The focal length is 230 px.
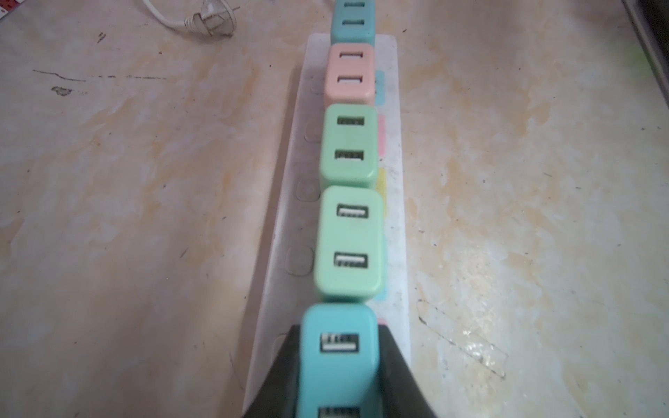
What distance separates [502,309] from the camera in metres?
0.15

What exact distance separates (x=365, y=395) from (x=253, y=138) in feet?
0.62

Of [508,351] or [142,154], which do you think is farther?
[142,154]

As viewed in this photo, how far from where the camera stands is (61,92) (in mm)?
227

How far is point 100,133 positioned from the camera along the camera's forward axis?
20.6cm

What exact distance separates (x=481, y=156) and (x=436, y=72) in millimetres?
94

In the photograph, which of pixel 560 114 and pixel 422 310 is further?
pixel 560 114

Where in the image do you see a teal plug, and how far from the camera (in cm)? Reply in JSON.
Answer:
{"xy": [338, 322], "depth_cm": 7.3}

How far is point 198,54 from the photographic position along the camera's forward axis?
0.24m

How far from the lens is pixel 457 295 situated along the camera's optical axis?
0.15 meters

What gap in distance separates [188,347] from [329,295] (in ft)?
0.39

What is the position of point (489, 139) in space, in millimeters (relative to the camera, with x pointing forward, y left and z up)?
(195, -124, 52)

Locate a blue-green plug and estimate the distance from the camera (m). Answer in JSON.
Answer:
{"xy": [353, 22], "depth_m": 0.141}

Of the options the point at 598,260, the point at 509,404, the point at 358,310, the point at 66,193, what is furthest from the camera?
the point at 66,193

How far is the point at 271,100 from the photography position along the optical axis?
0.711 ft

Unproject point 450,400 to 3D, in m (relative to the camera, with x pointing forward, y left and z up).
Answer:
(0.129, -0.061, -0.100)

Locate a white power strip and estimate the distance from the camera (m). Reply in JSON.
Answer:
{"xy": [394, 224], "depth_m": 0.139}

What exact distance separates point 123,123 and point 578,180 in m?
0.38

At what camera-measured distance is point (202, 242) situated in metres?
0.17

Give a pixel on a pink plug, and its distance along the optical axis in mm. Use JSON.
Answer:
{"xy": [349, 72], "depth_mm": 124}

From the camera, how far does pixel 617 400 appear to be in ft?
0.42
